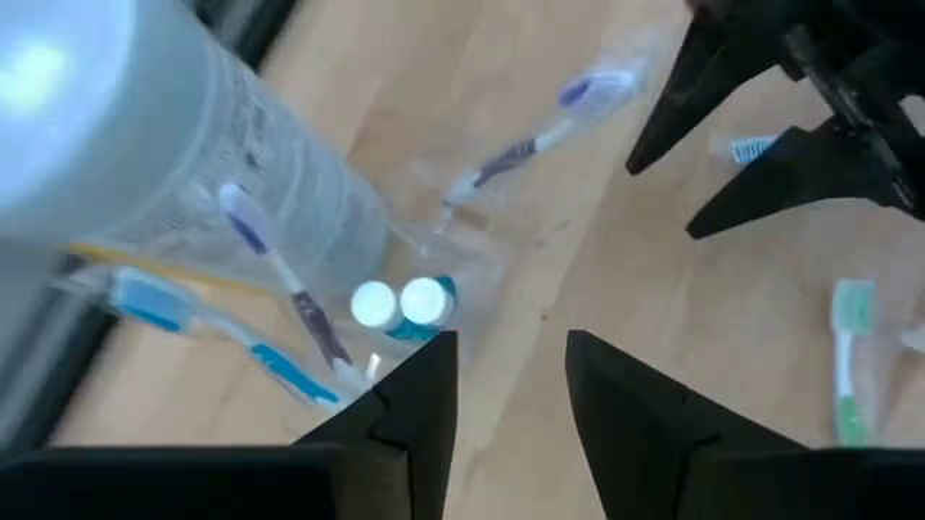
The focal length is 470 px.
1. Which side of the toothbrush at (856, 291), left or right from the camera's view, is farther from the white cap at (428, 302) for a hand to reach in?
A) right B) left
A) right
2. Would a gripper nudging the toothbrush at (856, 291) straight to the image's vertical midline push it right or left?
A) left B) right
A) left
